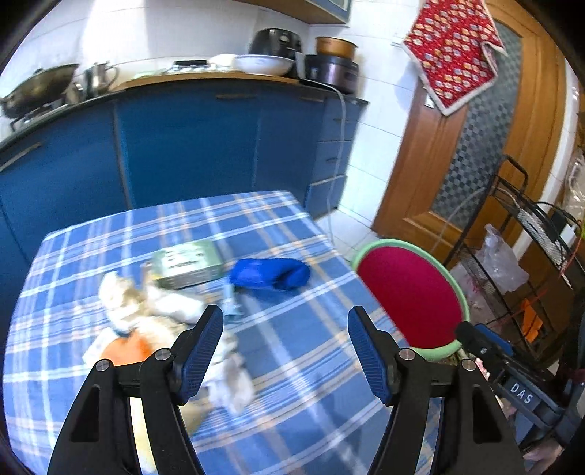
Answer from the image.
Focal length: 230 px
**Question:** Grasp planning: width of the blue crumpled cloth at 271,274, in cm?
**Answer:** 3.5 cm

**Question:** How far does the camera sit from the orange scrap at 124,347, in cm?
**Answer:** 14.1 cm

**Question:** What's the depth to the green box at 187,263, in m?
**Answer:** 0.249 m

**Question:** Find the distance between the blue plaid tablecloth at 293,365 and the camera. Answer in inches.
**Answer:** 8.0 in

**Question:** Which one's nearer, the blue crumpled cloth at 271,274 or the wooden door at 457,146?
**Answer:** the blue crumpled cloth

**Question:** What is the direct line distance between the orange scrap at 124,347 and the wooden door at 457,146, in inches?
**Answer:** 53.0 in

